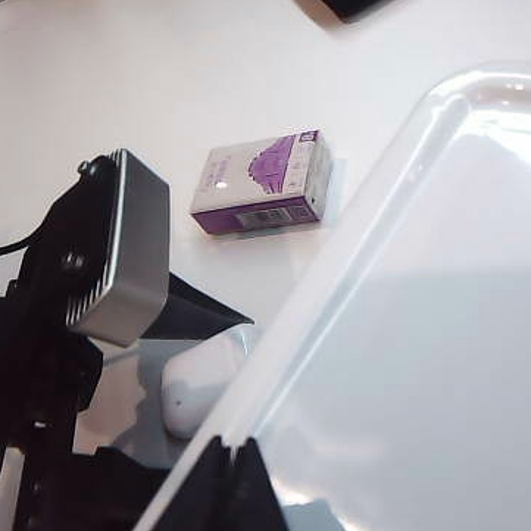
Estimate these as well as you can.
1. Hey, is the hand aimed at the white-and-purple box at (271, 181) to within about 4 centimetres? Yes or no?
No.
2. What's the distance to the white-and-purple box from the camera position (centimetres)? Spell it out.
Thirty-eight centimetres.
